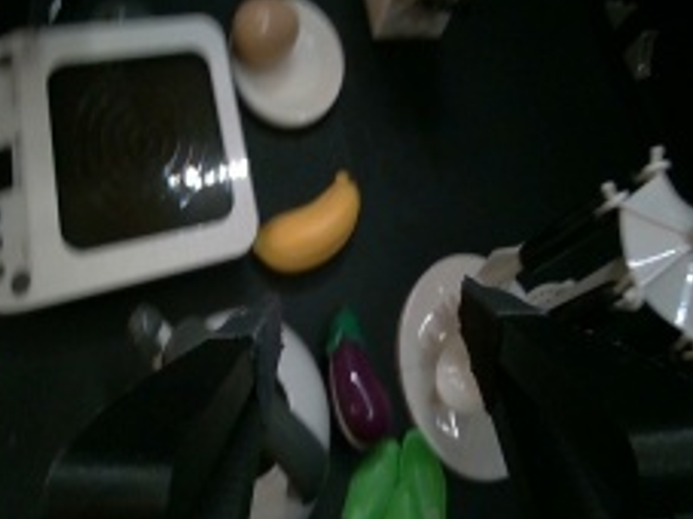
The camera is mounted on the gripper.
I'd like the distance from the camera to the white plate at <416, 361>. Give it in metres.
approx. 0.405 m
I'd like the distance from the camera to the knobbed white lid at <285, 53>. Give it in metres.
approx. 0.432 m
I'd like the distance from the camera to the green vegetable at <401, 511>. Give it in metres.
approx. 0.365 m
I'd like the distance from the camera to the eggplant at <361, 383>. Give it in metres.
approx. 0.351 m
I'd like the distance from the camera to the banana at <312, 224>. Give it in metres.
approx. 0.392 m
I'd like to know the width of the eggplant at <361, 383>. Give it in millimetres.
approx. 33 mm
